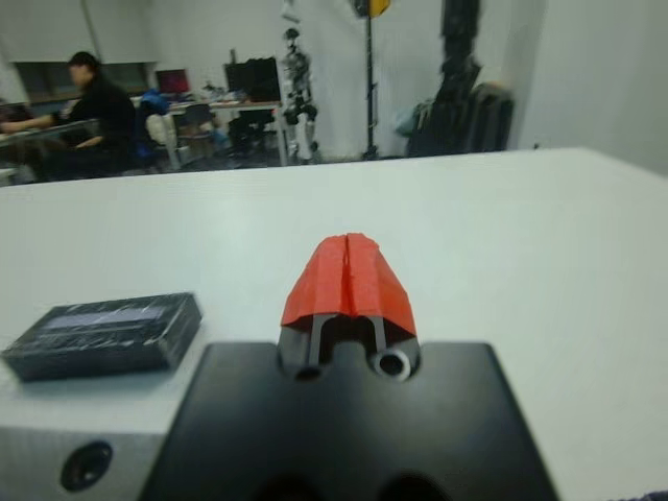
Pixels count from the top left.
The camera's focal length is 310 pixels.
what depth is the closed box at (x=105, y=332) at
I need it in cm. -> 20.9 centimeters
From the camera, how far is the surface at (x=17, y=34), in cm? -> 269.4 centimeters
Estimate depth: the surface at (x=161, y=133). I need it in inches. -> 115.3 inches
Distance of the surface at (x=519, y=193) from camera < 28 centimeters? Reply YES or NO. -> NO
